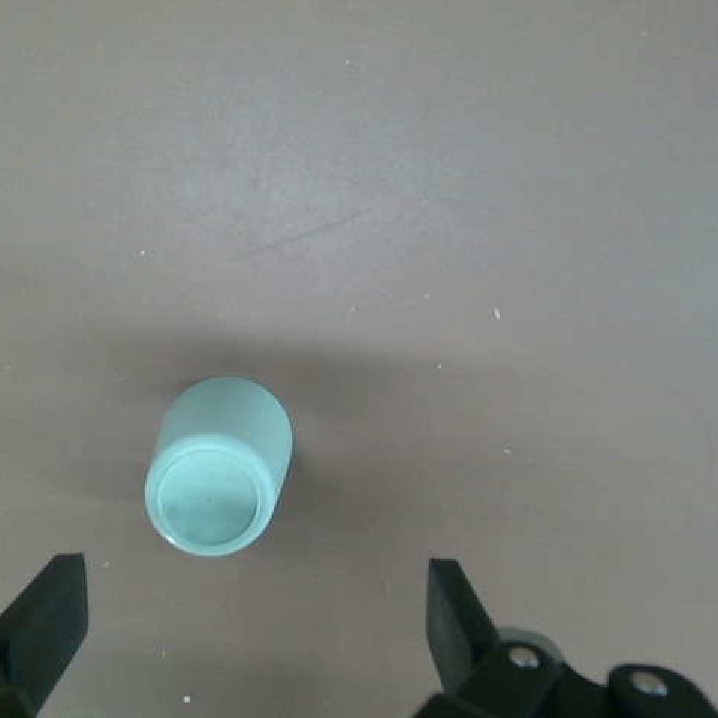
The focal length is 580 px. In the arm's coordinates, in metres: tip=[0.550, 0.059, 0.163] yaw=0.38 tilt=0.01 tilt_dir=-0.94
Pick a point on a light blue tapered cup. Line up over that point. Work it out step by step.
Light blue tapered cup: pixel (223, 449)
Spot straight below the gripper: (274, 472)
Offset right in the image: about -0.021 m
Offset up in the image: about 0.013 m
Image right, in the arm's axes = (cos(yaw), sin(yaw)) = (cos(0.38), sin(0.38)) = (0.929, 0.371)
Image up, in the arm's axes = (-sin(yaw), cos(yaw)) = (-0.371, 0.929)
Move = offset right * image right + offset up * image up = -0.021 * (0.929, 0.371) + 0.013 * (-0.371, 0.929) = (-0.024, 0.004) m
Goal = tip + move = (0.550, 0.059) + (-0.024, 0.004) = (0.526, 0.063) m
Distance to move = sqrt((-0.024)^2 + 0.004^2) = 0.024 m
Lined up before the move (within 0.02 m)? 0.024 >= 0.02, so no
